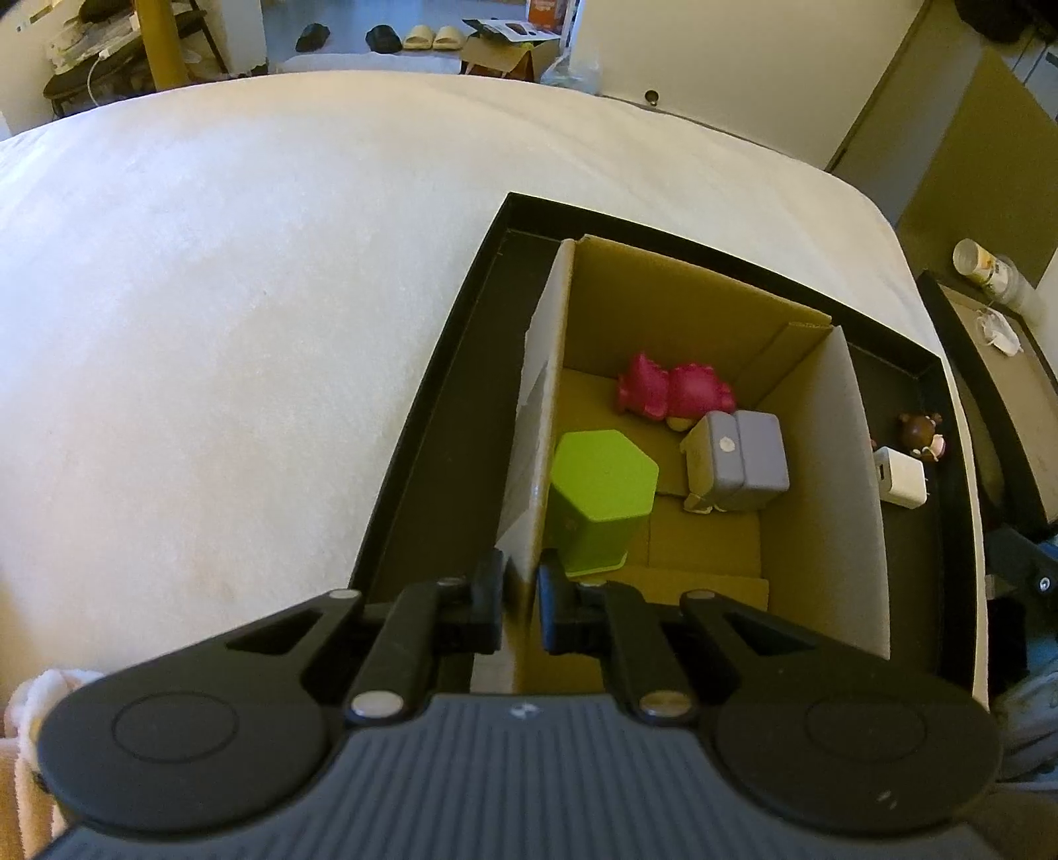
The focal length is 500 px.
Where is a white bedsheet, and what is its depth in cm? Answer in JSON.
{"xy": [233, 273], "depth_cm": 29.1}
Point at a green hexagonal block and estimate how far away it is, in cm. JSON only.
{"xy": [604, 481], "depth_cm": 19.5}
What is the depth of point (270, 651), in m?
0.073
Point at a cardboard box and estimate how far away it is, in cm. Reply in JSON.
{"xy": [494, 58], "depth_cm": 103.7}
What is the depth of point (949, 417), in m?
0.300
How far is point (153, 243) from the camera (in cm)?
29.6
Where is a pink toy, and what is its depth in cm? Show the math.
Location: (678, 395)
Edges: (670, 426), (683, 364)
Size in pixels = √((683 − 670)² + (426 − 364)²) = 63 px
Physical size ≈ 3.4 cm
Depth = focal length × physical size / size in pixels = 500 × 3.4 / 63 = 27.0 cm
